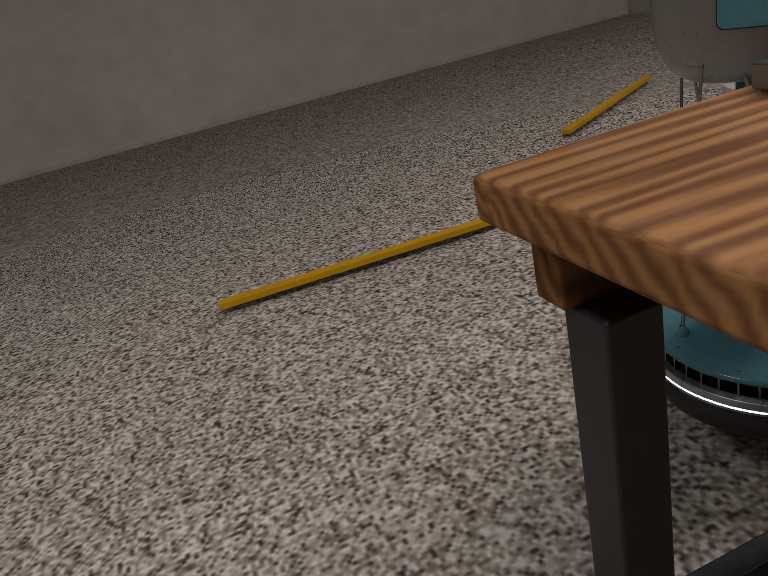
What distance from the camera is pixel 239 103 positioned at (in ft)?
25.043

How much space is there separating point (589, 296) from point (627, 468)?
0.636 ft

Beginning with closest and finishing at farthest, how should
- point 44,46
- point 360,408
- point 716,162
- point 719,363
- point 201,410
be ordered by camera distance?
point 716,162
point 719,363
point 360,408
point 201,410
point 44,46

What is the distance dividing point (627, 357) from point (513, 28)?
870.1 cm

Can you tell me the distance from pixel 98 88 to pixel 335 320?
5.954 metres

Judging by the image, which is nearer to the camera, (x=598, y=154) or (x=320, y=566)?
(x=598, y=154)

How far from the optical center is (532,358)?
187.2cm

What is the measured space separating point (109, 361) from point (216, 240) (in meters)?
1.223

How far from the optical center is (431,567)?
1.286 meters

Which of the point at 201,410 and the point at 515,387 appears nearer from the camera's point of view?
the point at 515,387

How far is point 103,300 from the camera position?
307.0cm

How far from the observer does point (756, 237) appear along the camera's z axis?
39.6 cm

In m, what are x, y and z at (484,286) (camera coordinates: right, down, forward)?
(0.356, -0.005, 2.355)

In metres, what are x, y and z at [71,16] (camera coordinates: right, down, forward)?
(-3.189, -2.771, 6.783)

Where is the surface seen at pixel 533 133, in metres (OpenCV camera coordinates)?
(0.943, -0.974, 4.192)

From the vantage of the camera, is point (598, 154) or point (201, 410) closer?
point (598, 154)

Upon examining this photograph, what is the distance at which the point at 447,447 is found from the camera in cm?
160.0

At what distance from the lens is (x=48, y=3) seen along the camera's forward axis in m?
6.679

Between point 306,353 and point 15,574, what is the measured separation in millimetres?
990

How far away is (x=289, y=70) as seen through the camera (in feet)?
25.310

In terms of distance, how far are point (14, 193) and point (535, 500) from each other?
6.416m

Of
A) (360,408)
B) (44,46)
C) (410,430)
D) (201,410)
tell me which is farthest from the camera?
(44,46)

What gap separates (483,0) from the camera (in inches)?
325.89
